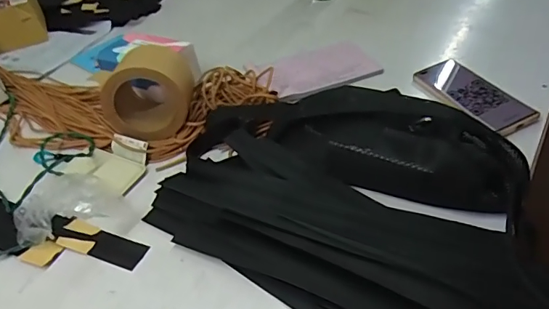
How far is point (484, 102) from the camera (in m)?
0.607
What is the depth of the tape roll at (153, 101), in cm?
60.5
